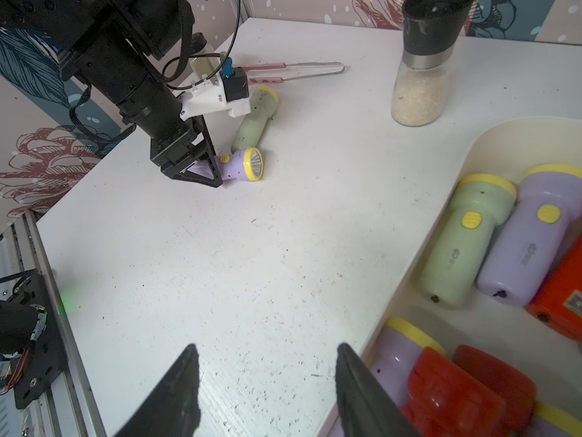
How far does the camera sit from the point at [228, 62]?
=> I'd say 288 mm.
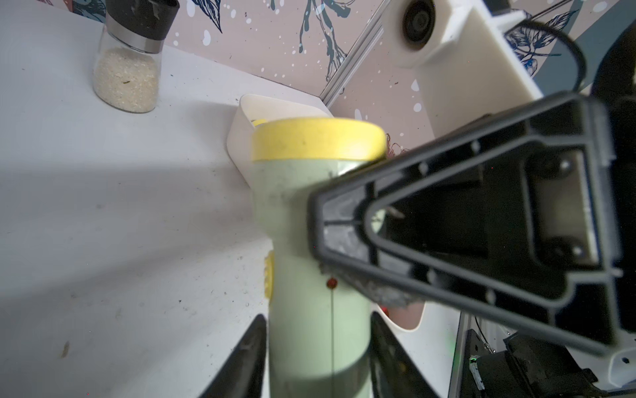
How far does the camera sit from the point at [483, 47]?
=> I'd say 92 mm.
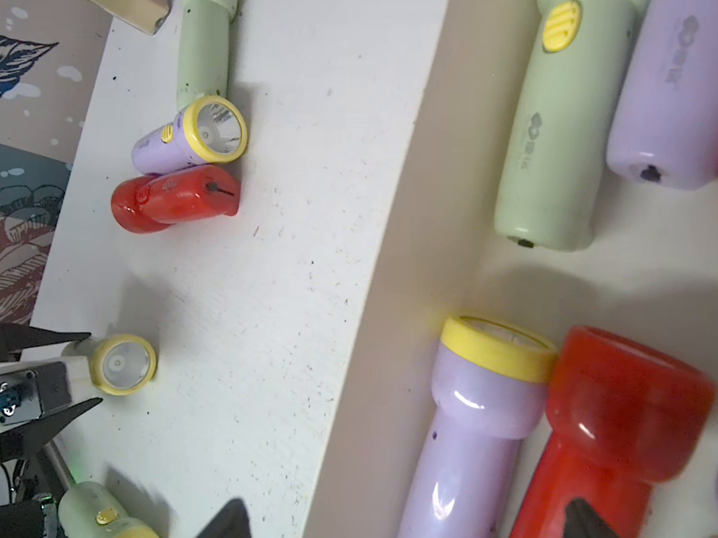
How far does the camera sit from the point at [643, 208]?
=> I'd say 162 mm.
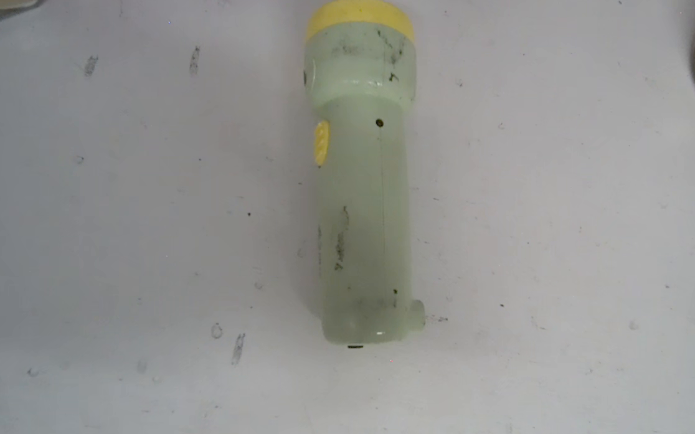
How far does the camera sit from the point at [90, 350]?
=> I'd say 167 mm.
